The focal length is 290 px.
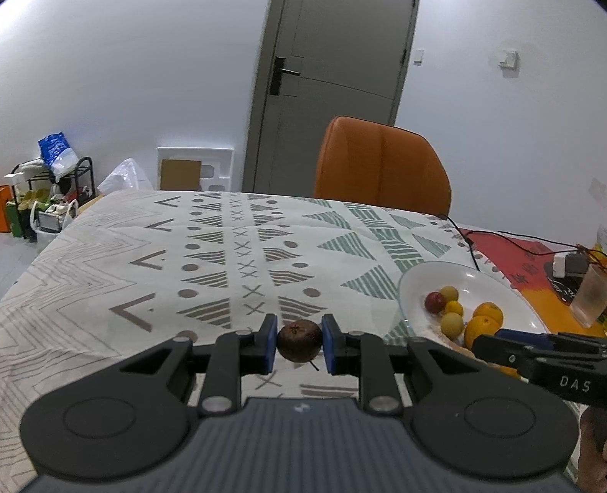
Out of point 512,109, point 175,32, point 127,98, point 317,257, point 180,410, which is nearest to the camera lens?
point 180,410

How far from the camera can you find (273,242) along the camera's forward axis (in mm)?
365

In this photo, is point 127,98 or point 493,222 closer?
point 493,222

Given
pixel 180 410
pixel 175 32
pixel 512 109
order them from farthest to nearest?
pixel 175 32 → pixel 512 109 → pixel 180 410

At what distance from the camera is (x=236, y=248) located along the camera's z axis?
0.340 metres

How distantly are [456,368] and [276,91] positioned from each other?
1656 millimetres

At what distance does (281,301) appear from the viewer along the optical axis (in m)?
0.269

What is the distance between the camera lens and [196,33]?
3.813 feet

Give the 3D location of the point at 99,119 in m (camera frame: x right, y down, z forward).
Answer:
(-1.211, -0.771, 1.254)

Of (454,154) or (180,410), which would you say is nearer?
(180,410)

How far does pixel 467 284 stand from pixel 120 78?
1827 mm

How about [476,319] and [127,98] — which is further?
[127,98]

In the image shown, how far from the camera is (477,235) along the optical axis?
571mm

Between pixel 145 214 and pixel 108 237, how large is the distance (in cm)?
7.8

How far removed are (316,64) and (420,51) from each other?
0.646 meters

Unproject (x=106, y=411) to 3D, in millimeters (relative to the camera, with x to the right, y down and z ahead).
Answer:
(-46, 38, 46)

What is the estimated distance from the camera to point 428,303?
0.284 meters

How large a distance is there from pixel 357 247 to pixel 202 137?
142.3 cm

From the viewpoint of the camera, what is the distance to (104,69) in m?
1.107

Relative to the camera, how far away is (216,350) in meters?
0.085

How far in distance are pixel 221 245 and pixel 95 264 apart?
0.158 m

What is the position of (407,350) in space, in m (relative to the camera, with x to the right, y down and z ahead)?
(0.037, 0.037, 0.092)

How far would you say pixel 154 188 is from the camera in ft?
5.138
